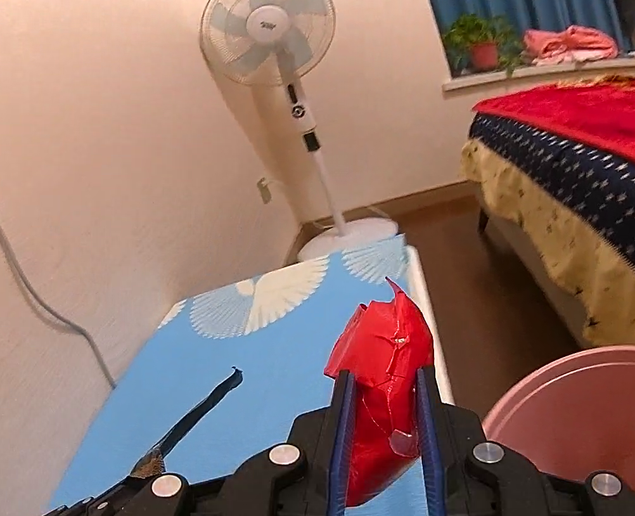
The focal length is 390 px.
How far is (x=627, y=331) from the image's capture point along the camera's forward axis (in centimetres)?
32.6

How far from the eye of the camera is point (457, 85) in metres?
1.37

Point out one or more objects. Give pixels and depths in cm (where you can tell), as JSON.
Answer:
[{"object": "crumpled red wrapper", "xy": [381, 378], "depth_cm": 11.5}, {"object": "thin dark strip", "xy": [194, 419]}]

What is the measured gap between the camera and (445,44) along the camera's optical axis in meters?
1.47

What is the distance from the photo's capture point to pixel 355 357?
0.12 m

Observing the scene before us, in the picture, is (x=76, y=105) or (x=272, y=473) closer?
(x=272, y=473)

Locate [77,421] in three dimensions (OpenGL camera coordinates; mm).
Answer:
(-342, -211, -428)

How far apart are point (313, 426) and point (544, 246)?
0.64 metres

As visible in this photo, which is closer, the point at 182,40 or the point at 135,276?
the point at 135,276

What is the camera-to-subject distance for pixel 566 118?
50.7 cm

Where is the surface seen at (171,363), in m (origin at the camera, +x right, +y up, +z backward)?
(-0.220, -0.149, -0.534)

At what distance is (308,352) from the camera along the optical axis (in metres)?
0.45

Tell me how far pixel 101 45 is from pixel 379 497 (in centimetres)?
87.7

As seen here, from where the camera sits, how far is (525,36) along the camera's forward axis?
1.57 meters

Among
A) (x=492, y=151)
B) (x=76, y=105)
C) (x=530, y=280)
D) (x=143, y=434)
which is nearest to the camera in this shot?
(x=143, y=434)

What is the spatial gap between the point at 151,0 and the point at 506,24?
5.018 ft

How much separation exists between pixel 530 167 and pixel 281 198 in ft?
3.55

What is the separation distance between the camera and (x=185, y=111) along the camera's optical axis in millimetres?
946
